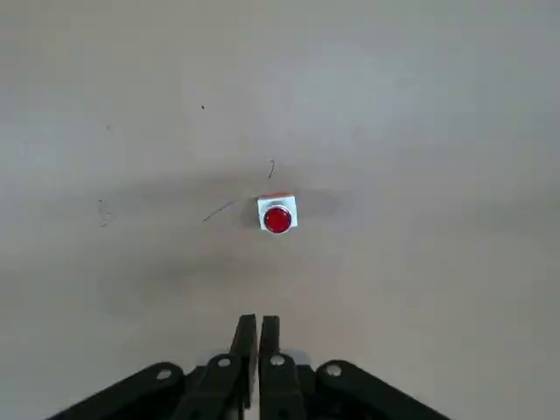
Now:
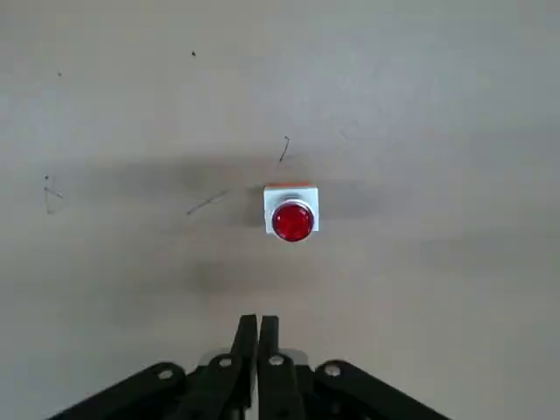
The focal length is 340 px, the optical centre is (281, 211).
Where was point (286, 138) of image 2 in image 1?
[272, 162]
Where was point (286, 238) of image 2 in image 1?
[273, 231]
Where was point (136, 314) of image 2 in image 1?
[167, 299]
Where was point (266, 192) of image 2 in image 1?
[259, 201]
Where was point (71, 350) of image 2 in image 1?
[119, 330]
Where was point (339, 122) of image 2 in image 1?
[309, 147]
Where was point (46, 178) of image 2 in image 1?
[100, 201]
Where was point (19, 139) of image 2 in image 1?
[79, 173]
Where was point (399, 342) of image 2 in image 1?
[368, 308]
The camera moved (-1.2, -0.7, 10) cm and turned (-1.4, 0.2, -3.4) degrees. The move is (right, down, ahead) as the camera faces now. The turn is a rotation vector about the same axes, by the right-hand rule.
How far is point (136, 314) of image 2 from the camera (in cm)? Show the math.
Same point in image 1: (167, 299)
Lens distortion: small
Corrected for the turn = (167, 299) rotated by (1.4, -0.2, 3.4) degrees = (162, 283)
Disparity in y = 283 − 314 = -31 px
Pixels from centre = 283 − 211 = 72 px
Depth = (focal length × move down − pixels from centre × move ahead) / disparity = (340 × (-0.7) − 72 × 10) / (-31) = (-238 − 720) / (-31) = -958 / (-31) = 30.9 cm
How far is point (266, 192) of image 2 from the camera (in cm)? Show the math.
Same point in image 1: (259, 201)
Lens distortion: small
Corrected for the turn = (259, 201) rotated by (1.4, -0.2, 3.4) degrees = (259, 191)
Disparity in x = 259 − 266 = -7 px, too small to triangulate
Depth by eye ≈ 22.8 cm
